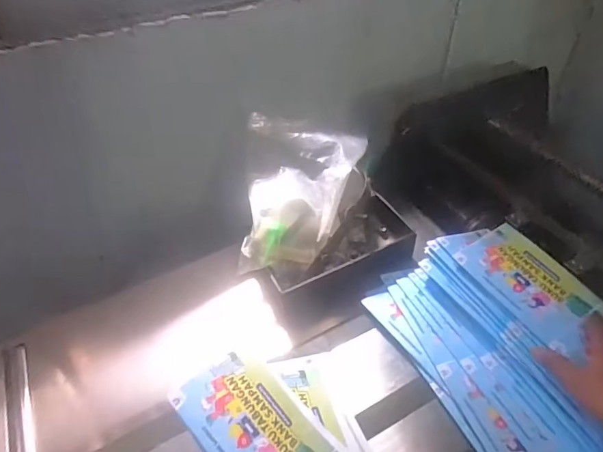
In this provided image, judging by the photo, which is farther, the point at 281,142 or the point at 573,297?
the point at 281,142

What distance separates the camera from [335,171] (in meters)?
0.655

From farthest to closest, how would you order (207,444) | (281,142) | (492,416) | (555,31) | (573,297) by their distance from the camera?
(555,31) > (281,142) > (573,297) > (492,416) > (207,444)

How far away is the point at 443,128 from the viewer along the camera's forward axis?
2.441ft

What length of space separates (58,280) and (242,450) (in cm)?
58.9

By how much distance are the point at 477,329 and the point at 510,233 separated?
5.72 inches

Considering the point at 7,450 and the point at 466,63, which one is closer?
the point at 7,450

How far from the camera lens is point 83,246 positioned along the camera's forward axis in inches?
33.27

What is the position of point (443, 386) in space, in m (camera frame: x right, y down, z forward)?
(0.171, 0.193, 0.520)

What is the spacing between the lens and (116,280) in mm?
889

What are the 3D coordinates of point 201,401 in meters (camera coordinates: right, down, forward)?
(-0.101, 0.177, 0.439)

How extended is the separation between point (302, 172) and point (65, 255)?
1.629ft

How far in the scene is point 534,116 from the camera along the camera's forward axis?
2.753 feet

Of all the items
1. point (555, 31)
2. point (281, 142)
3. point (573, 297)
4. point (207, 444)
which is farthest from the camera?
point (555, 31)

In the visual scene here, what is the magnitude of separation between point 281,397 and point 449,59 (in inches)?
29.66

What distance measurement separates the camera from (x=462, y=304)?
0.572 m

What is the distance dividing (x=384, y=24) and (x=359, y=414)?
69.7 centimetres

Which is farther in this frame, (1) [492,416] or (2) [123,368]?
(2) [123,368]

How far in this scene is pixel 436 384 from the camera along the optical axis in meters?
0.524

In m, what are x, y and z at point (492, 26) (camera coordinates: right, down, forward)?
(0.384, -0.400, 0.870)

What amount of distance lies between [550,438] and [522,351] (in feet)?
0.305

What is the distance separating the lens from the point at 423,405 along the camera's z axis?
1.732 ft

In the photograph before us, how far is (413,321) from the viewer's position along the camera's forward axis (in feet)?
1.903
